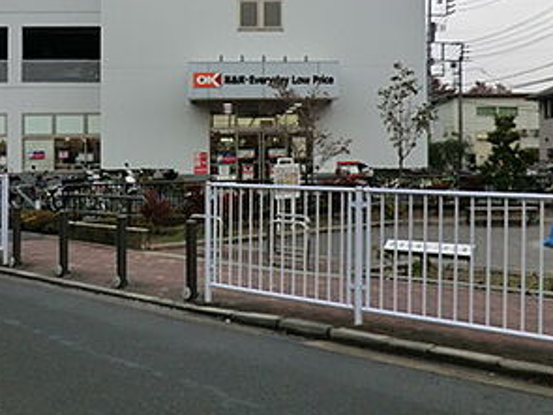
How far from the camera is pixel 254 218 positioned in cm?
824

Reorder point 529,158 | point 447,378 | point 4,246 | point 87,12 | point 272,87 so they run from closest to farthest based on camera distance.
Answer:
point 447,378 → point 4,246 → point 529,158 → point 272,87 → point 87,12

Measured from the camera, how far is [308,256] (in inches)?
312

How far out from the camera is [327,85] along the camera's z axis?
85.0 feet

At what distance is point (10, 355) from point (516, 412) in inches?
157

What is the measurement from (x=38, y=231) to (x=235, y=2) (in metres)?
14.5

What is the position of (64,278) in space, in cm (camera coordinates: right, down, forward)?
(-301, 101, 1009)

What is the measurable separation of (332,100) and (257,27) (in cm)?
401

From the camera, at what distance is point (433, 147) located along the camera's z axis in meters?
54.9

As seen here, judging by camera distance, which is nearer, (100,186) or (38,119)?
(100,186)

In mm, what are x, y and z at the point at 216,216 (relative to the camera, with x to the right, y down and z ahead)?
(-710, 102, 8394)

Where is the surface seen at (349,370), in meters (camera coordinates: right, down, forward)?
(0.58, 1.31, 6.06)

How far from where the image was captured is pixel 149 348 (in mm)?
6523

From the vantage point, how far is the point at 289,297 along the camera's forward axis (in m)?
7.77

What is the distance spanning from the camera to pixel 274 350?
668 centimetres

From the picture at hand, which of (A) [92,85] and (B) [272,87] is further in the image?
(A) [92,85]

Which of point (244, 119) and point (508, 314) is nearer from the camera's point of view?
point (508, 314)

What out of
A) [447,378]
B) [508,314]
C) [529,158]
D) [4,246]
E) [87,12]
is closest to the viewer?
[447,378]

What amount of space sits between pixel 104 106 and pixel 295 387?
2252 cm

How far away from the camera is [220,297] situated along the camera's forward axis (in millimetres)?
8748

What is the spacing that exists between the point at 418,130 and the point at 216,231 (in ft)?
52.4

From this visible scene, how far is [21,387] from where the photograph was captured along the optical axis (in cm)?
524

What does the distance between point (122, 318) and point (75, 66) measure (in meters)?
26.1
